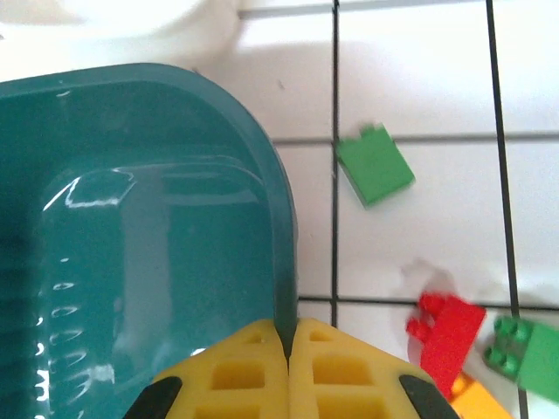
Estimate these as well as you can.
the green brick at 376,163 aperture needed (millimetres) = 33
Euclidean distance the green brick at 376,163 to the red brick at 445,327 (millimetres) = 95
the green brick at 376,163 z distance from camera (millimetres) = 203
